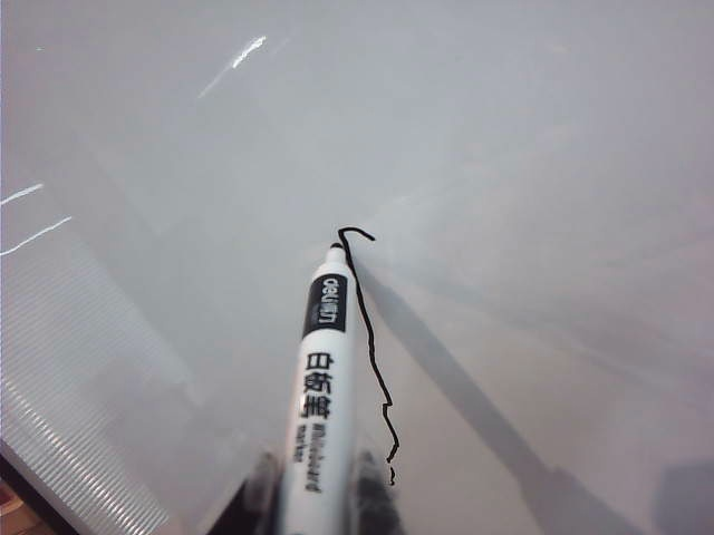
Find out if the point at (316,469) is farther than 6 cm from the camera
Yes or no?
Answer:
yes
